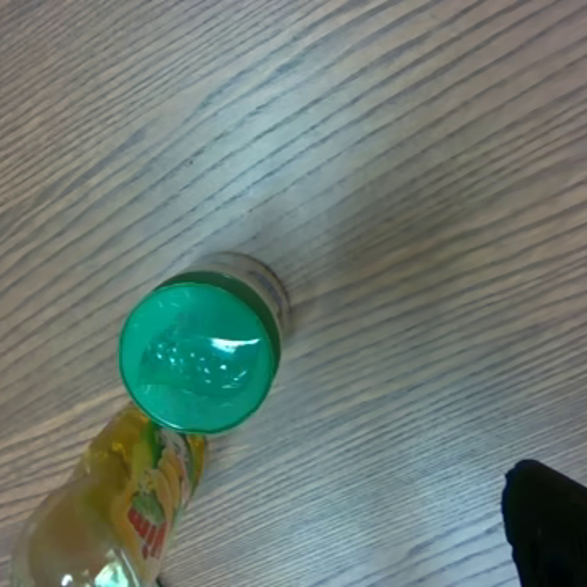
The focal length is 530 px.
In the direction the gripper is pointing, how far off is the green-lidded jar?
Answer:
11.2 centimeters forward.
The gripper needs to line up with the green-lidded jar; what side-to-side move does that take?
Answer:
About 1.8 centimeters to the left, I think.
